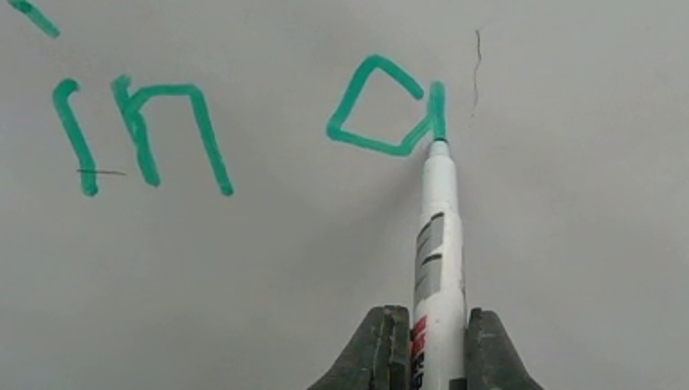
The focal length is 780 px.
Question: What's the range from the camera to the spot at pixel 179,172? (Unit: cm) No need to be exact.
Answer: roughly 20 centimetres

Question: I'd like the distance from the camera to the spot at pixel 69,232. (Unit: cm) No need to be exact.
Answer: roughly 21 centimetres

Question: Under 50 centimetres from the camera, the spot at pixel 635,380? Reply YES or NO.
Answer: YES

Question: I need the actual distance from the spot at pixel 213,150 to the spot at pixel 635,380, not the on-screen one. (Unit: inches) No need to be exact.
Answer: roughly 6 inches

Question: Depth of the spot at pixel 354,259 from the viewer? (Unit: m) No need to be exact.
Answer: roughly 0.21 metres

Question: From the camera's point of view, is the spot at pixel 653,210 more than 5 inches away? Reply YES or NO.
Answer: YES

